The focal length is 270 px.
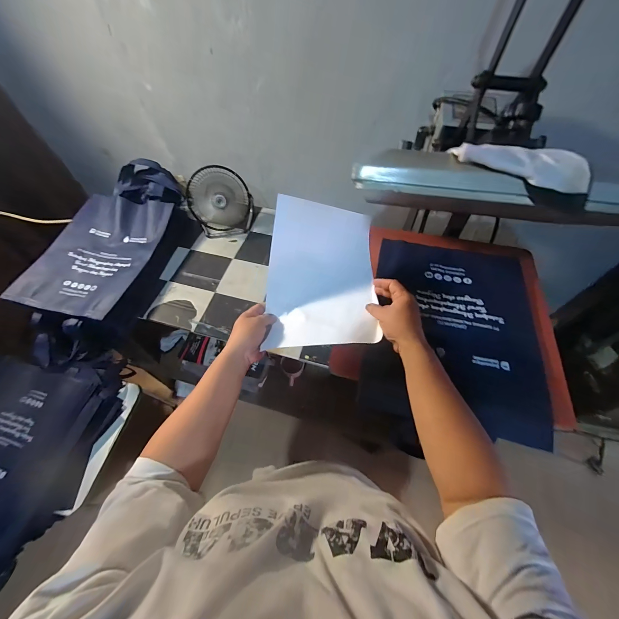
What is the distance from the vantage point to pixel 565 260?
3.057 ft

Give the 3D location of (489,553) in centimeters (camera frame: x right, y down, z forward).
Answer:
(16.0, 21.7, 24.2)

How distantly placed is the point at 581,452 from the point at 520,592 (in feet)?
5.358

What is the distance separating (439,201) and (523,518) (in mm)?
603

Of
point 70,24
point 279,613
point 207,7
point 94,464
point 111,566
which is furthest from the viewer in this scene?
point 70,24

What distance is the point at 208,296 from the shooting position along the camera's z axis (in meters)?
0.744

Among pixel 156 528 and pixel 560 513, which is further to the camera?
pixel 560 513

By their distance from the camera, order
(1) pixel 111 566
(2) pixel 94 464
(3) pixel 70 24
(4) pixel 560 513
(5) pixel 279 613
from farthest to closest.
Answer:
(4) pixel 560 513, (3) pixel 70 24, (2) pixel 94 464, (1) pixel 111 566, (5) pixel 279 613

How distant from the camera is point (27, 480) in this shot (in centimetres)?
76.8

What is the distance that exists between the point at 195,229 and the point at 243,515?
0.835m

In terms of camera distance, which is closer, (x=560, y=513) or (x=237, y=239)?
(x=237, y=239)

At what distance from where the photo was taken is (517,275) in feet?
1.882

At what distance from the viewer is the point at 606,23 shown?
0.527 m

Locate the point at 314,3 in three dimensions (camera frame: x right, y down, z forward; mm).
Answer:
(10, -658, 586)

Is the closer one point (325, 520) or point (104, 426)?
point (325, 520)

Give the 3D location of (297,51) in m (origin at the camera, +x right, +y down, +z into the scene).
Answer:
(-0.029, -0.623, 0.655)

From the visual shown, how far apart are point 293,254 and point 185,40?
2.252 feet

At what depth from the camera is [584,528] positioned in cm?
124.5

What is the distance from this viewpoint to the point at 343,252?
0.511 meters

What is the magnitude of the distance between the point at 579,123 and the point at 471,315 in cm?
56.6

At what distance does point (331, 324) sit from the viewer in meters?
0.470

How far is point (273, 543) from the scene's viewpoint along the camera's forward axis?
236 mm

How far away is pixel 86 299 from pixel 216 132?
2.060 feet
